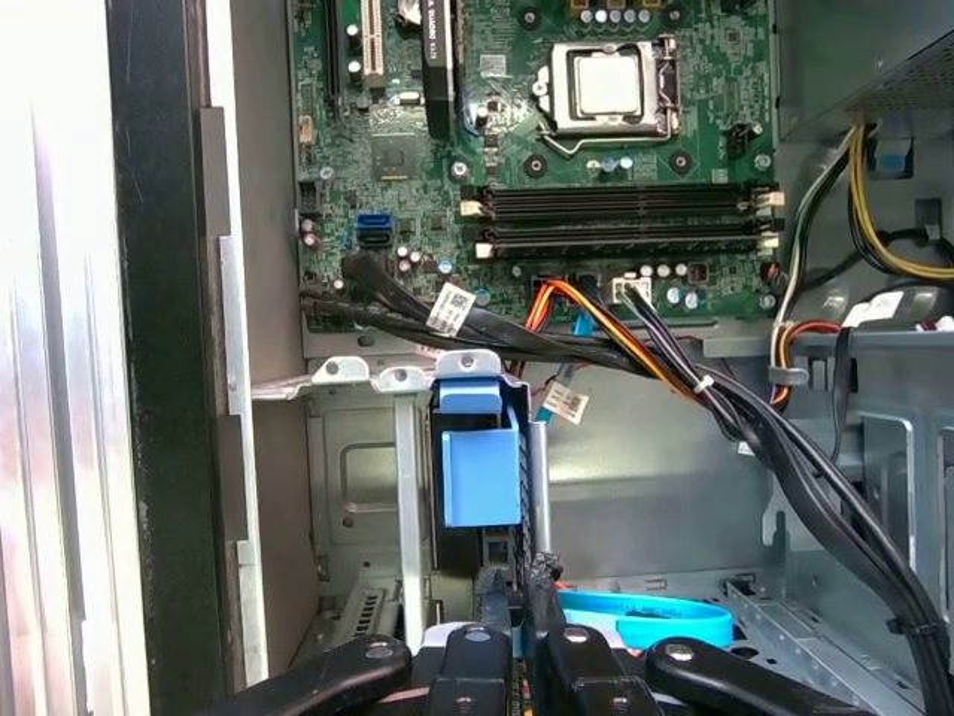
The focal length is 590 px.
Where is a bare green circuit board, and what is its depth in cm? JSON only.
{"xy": [368, 160], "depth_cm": 29.5}
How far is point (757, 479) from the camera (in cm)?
32.8
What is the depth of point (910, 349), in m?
0.220
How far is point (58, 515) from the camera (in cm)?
31.0
